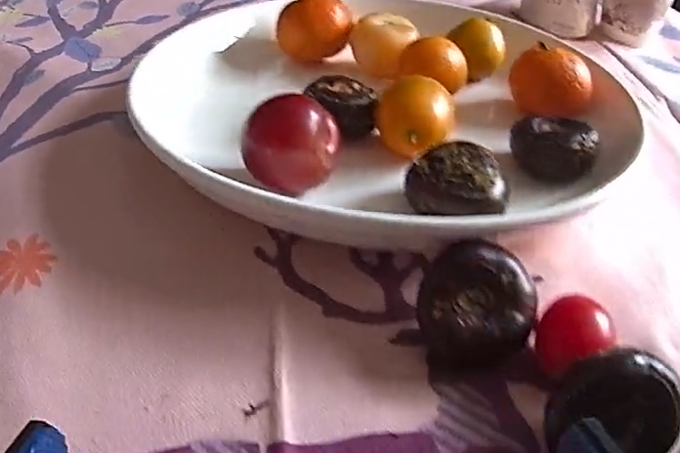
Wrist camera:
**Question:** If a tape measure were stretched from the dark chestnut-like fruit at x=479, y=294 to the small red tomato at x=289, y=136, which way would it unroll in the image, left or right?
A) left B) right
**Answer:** A)

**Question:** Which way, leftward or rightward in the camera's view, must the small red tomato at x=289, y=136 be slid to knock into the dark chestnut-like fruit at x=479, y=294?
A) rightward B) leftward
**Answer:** A)

